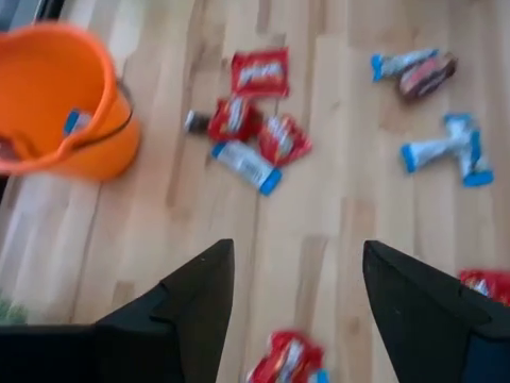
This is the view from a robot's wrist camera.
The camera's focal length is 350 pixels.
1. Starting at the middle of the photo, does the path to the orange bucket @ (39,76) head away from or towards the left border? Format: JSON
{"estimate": "towards"}
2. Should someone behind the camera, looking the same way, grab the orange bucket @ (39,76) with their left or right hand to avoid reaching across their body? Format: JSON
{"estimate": "left"}
